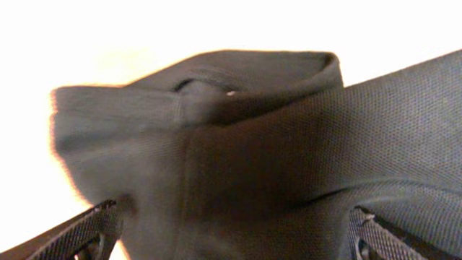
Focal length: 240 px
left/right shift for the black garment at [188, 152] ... left 0.8 in
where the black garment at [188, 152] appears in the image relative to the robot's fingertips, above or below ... above
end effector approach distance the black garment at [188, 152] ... 1.4 in
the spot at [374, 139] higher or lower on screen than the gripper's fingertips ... higher
